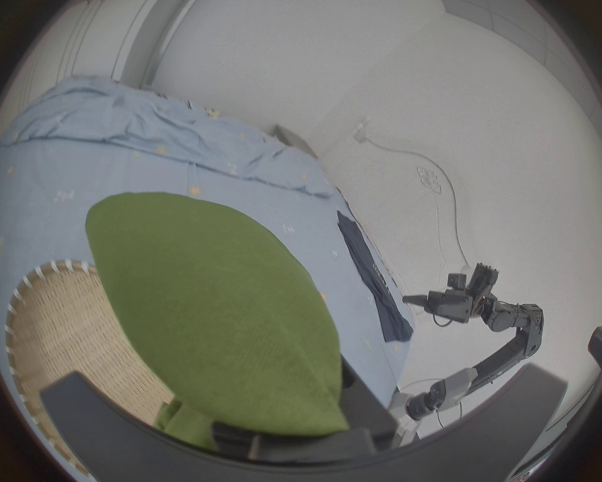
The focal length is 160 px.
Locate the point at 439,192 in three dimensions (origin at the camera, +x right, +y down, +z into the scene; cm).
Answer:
(84.0, -29.2, 78.8)

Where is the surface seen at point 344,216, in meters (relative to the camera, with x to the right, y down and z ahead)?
(0.260, -0.146, 0.968)

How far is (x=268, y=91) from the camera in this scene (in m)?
1.070

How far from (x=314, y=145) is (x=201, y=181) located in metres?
1.472

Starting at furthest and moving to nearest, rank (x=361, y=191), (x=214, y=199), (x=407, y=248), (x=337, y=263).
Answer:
1. (x=361, y=191)
2. (x=407, y=248)
3. (x=337, y=263)
4. (x=214, y=199)

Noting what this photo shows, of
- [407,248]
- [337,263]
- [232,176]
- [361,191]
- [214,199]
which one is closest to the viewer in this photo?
[214,199]

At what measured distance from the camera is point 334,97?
1.295m

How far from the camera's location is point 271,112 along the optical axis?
4.090 feet

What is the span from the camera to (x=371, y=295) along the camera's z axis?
0.661 meters

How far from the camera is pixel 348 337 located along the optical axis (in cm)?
43.2

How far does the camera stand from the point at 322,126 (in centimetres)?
147.5

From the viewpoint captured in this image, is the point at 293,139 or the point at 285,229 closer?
the point at 285,229

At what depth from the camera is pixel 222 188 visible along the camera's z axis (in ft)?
1.475

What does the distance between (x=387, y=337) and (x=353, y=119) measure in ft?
5.212

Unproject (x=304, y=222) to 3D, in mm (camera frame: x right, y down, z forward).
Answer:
(14, -71, 641)

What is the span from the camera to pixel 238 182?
516 mm

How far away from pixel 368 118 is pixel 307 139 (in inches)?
28.71

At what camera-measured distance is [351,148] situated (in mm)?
1197

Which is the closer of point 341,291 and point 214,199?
point 214,199

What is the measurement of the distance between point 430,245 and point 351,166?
824 millimetres

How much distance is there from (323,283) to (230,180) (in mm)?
447

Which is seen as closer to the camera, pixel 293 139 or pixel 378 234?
pixel 378 234

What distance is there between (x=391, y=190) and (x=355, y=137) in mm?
557
